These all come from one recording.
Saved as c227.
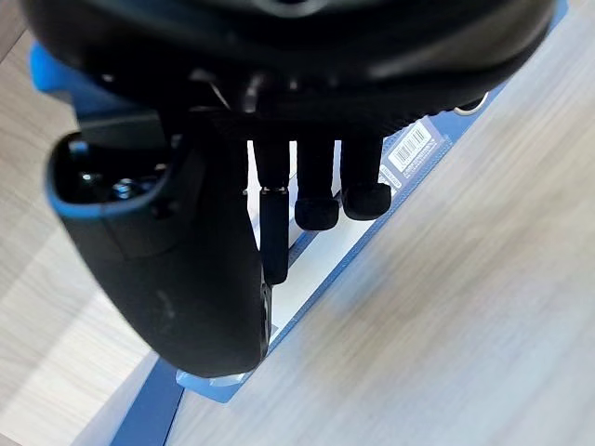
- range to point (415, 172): 183 millimeters
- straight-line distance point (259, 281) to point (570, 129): 141 millimeters
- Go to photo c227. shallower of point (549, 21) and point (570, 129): Point (549, 21)
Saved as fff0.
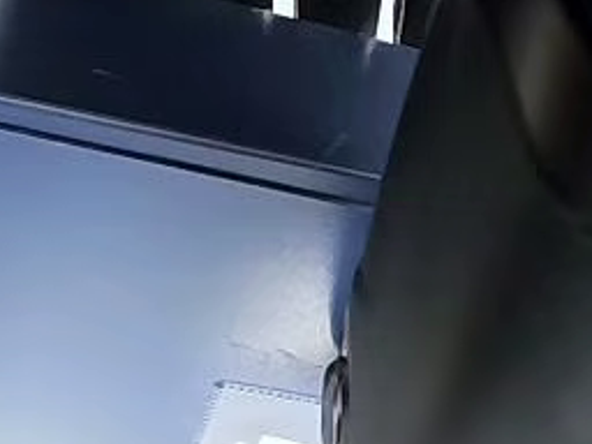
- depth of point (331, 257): 79 millimeters
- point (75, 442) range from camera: 124 millimeters
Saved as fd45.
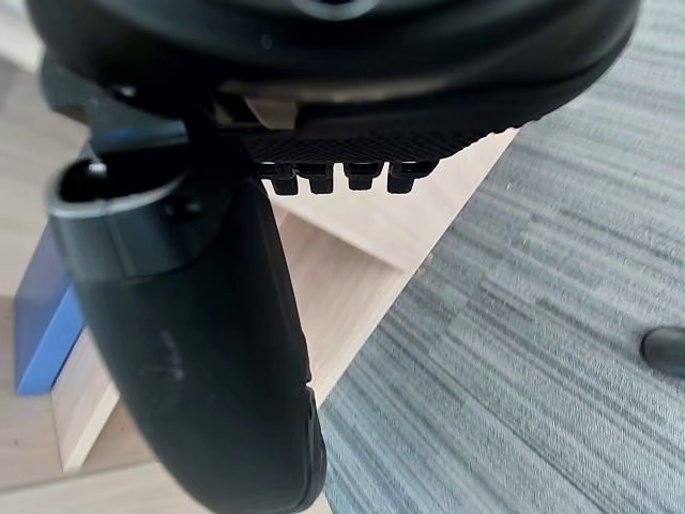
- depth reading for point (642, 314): 463 millimeters
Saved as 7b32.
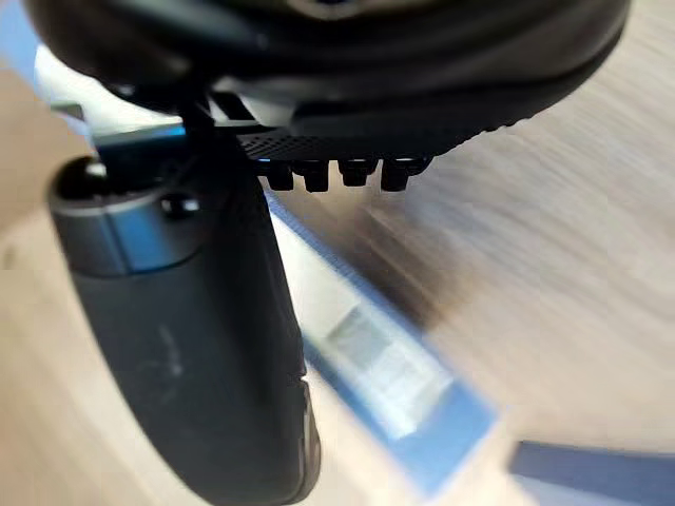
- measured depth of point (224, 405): 63 millimeters
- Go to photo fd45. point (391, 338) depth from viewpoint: 666 millimeters
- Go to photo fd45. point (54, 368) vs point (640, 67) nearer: Point (54, 368)
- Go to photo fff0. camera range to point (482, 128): 48 millimeters
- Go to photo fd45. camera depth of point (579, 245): 524 millimeters
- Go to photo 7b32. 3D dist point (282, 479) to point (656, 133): 154 millimeters
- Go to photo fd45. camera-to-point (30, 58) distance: 179 millimeters
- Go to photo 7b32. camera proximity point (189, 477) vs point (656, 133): Point (189, 477)
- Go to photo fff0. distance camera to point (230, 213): 76 millimeters
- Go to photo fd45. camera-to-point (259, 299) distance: 60 millimeters
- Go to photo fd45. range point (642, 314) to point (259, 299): 601 millimeters
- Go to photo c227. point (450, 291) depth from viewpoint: 108 millimeters
